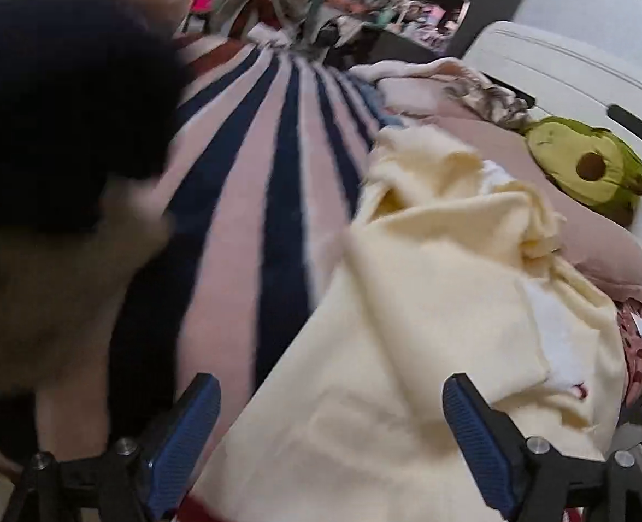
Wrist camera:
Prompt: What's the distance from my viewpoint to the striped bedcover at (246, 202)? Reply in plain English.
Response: I'd say 254 mm.

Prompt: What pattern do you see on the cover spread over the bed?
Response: It has dark navy and pink stripes.

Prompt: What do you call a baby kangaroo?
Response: A joey

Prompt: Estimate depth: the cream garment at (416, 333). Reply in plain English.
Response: I'd say 196 mm.

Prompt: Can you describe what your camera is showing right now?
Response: My gripper is over a bed with a striped cover, a crumpled cream garment, pink pillows and a green avocado-shaped plush.

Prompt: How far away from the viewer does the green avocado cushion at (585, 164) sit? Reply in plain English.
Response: Maybe 597 mm.

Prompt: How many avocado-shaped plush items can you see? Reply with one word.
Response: One

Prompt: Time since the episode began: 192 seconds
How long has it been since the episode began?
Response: It has been 192 seconds since the episode began.

